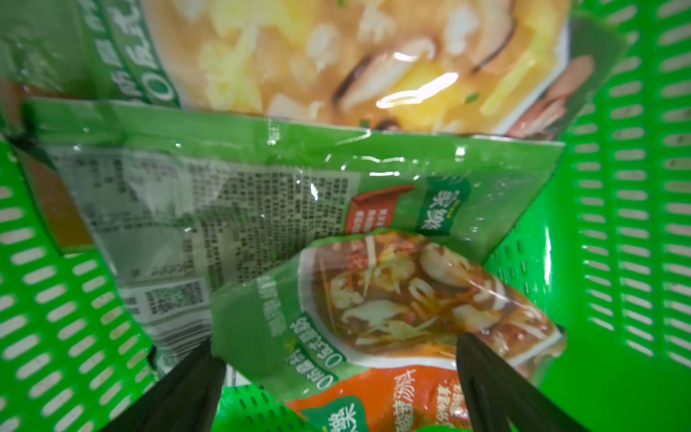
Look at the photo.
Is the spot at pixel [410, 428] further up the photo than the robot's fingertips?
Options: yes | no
no
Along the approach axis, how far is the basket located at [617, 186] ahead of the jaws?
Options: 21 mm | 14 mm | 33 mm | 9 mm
33 mm
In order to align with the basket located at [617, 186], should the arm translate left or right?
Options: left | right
right
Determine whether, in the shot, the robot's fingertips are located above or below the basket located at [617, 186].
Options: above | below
below
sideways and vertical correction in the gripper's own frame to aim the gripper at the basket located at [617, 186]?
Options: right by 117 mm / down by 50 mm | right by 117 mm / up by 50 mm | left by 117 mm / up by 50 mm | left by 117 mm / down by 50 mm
right by 117 mm / up by 50 mm
